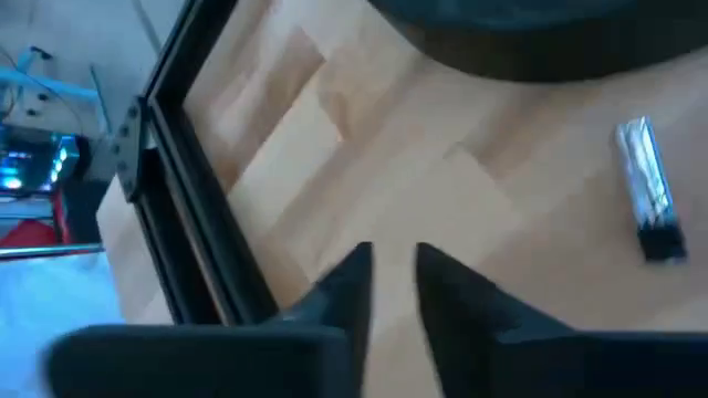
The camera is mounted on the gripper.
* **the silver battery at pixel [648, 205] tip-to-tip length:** 4.4 cm.
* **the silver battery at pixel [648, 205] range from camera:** 10.9 cm.
